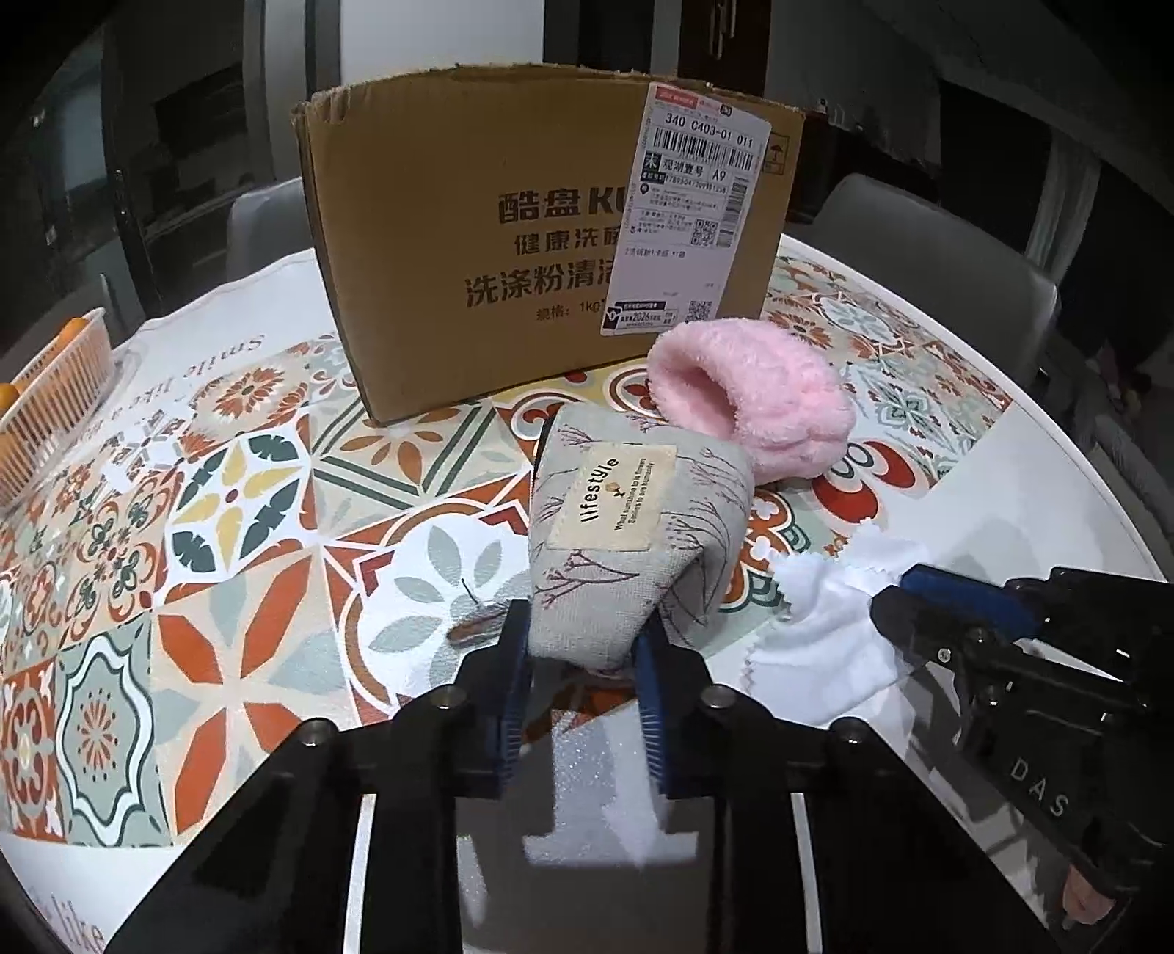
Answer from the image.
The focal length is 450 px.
Is the label positioned on the right or on the left of the cardboard box at pixel (450, 183), as seen in the image? Answer: right
To get the white cloth at pixel (817, 657) onto the grey patterned cloth pouch, is the required image direction down or up? Answer: up
Which side of the white cloth at pixel (817, 657) is the cardboard box at pixel (450, 183) on in the image, left or right? Answer: left
